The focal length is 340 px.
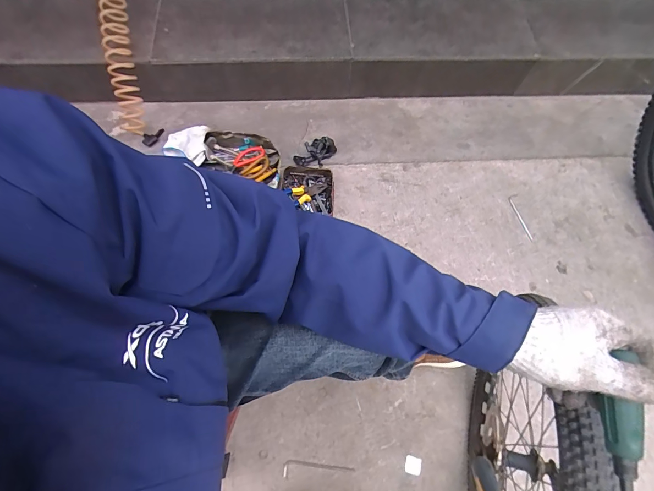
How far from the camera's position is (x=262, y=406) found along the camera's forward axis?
826 mm

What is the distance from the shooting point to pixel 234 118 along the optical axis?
3.908 ft

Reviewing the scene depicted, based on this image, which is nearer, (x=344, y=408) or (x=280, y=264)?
(x=280, y=264)

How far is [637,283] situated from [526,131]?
0.535 m

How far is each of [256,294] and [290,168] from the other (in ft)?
2.523

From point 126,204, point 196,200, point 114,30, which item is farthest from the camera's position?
point 114,30

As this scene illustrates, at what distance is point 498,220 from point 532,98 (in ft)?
1.536

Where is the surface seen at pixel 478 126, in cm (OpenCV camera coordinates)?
(48.1, -37.7, 108.4)

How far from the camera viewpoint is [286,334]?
39.8cm

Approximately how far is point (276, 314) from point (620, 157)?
4.144ft

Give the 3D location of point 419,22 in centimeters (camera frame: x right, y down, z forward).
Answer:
(27.3, -66.0, 100.7)

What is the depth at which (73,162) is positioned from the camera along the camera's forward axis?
0.590 ft

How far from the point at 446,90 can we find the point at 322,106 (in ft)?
1.347

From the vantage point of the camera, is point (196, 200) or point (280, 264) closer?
point (196, 200)

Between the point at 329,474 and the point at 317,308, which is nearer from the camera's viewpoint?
the point at 317,308

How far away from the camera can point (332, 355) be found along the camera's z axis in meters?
0.389

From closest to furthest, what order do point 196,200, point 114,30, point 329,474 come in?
1. point 196,200
2. point 329,474
3. point 114,30

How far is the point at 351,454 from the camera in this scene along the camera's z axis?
802 millimetres

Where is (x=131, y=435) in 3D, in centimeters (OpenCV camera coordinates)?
(-11.0, 10.7, 19.1)

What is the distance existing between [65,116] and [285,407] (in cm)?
78.9

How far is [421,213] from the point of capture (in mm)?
1012

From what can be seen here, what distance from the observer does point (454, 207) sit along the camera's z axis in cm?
101.5

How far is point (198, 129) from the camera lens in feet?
3.299
